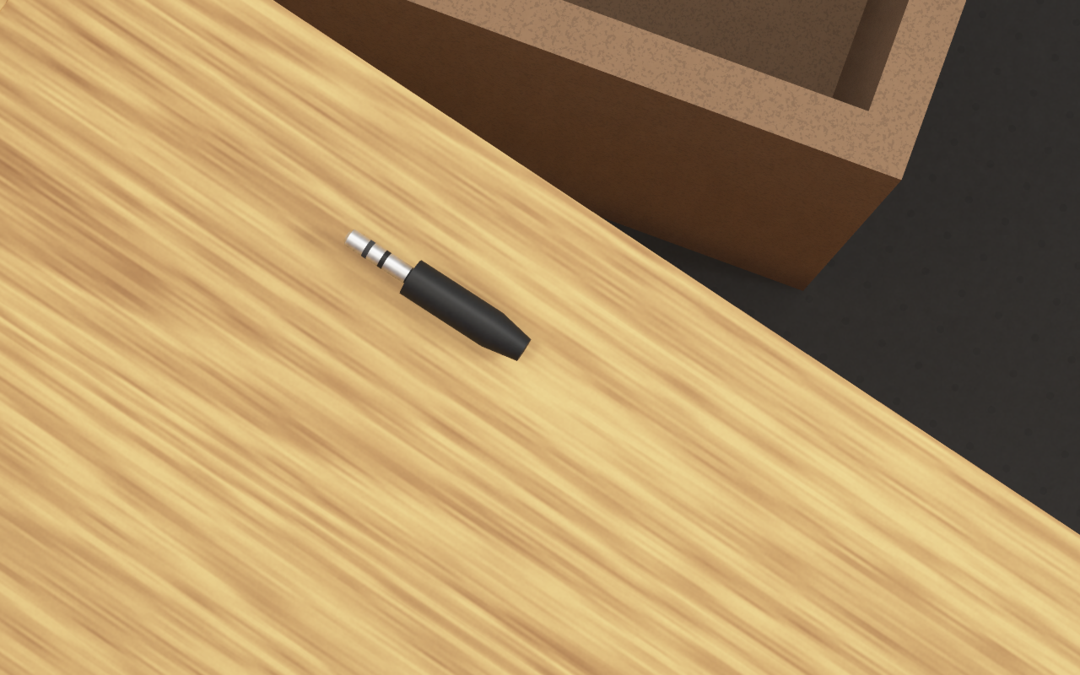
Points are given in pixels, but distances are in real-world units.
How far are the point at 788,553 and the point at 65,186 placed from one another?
150 mm

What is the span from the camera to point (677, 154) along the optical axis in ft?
2.075

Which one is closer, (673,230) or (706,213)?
(706,213)

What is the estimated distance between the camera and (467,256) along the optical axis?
0.480m

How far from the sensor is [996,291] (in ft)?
2.565

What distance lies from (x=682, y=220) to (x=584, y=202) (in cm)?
4.5

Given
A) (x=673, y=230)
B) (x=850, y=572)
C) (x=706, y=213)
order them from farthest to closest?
(x=673, y=230)
(x=706, y=213)
(x=850, y=572)

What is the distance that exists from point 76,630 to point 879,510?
14.9cm

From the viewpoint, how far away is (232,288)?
1.575 feet

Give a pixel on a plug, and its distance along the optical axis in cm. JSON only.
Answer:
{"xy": [445, 299], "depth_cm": 47.2}

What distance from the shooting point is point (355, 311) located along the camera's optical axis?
479mm

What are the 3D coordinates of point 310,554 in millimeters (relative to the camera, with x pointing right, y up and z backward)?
(-42, -40, -475)

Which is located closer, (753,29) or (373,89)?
(373,89)

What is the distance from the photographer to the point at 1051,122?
787 millimetres

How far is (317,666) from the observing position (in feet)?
1.553

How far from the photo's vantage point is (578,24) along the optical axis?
567 millimetres

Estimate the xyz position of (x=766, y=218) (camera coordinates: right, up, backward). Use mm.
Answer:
(59, 31, -676)

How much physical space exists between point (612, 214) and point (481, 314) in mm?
303
